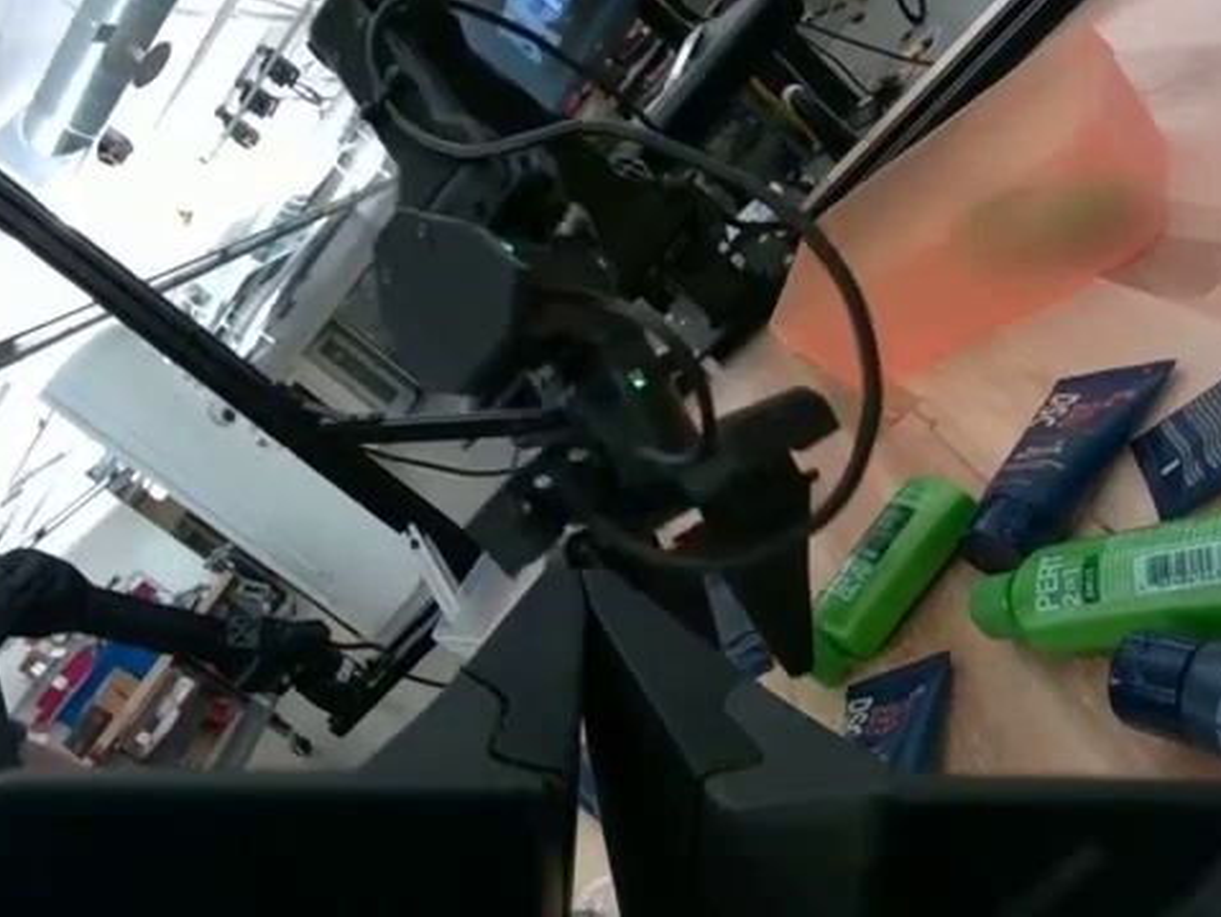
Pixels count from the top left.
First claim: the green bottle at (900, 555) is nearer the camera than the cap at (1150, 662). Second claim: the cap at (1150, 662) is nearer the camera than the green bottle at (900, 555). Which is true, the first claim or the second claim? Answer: the second claim
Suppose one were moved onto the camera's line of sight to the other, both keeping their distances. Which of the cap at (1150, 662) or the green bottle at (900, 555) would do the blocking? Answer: the cap
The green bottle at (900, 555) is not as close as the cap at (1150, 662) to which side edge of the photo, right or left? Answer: right
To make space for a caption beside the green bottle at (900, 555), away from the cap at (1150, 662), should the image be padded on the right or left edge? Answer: left
